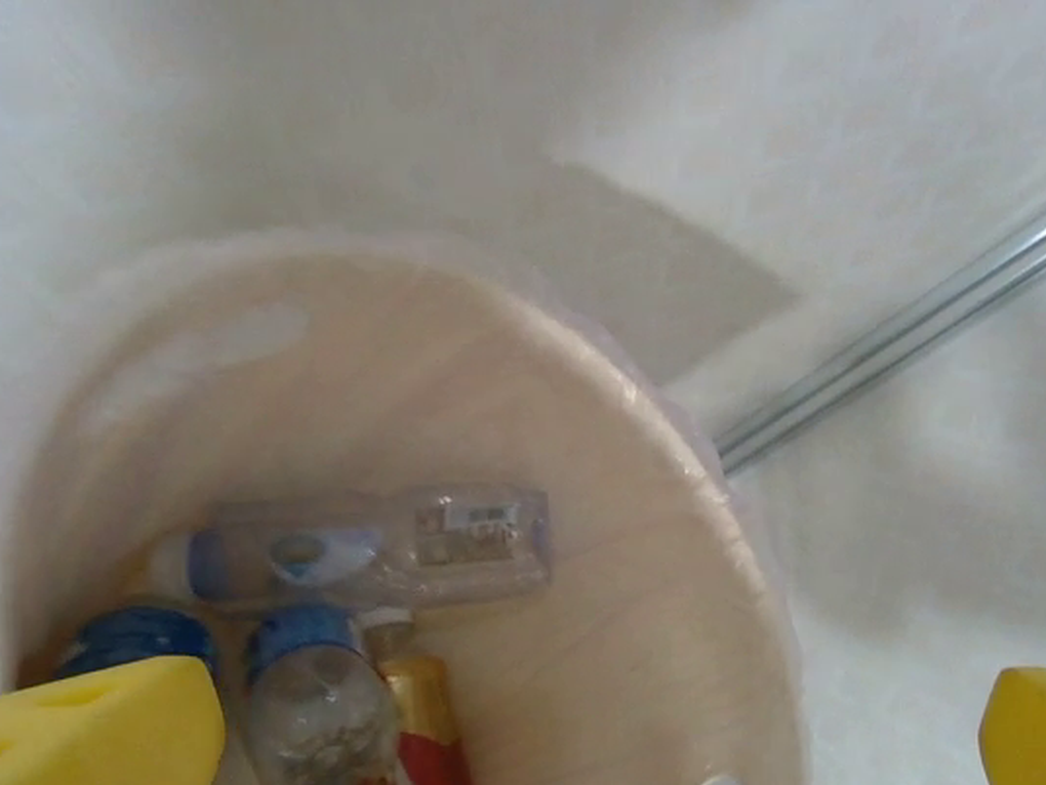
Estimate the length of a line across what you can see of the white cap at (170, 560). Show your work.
True span ≈ 2.9 cm
Endpoints: (169, 536), (172, 598)
Span in the image = √((172 - 169)² + (598 - 536)²) = 62 px
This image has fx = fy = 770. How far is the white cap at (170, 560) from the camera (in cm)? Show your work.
Distance = focal length × true span / span in the image = 770 × 2.9 / 62 = 36.0 cm
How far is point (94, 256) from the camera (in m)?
0.366
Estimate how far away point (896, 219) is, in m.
0.522
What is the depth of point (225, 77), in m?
0.303
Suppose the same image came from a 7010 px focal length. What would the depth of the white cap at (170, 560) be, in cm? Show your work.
Distance = focal length × true span / span in the image = 7010 × 2.9 / 62 = 327.9 cm
